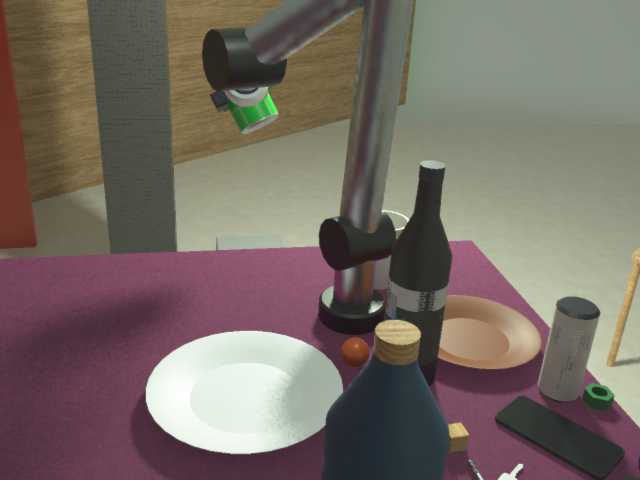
Input: Kindly provide the distance between the spot at (58,165) and the bottle at (422,269).
A) 6.14 m
B) 3.36 m
C) 20.47 m
D) 11.21 m
Output: B
Input: Kindly provide the distance between the phone at (561,437) and the spot at (437,478).
A) 0.41 m
B) 0.22 m
C) 0.78 m
D) 1.48 m
Output: A
Input: Kindly provide the distance between the nut at (598,396) and the plate at (486,334).
A) 0.09 m
B) 0.02 m
C) 0.19 m
D) 0.04 m
Output: C
Input: Kindly provide the distance between the spot at (174,419) and the spot at (579,163).
A) 9.93 m
B) 4.54 m
Output: B
Input: Kindly provide the distance between the spot at (133,401) and the spot at (535,341).
A) 0.36 m
B) 0.56 m
Output: B
Input: Tell which is farther away: the plate at (486,334) or the bottle at (422,269).
A) the bottle
B) the plate
Output: B
Input: Find the distance between the spot at (507,270) and the camera.
A) 2.15 m
B) 3.24 m
Output: B
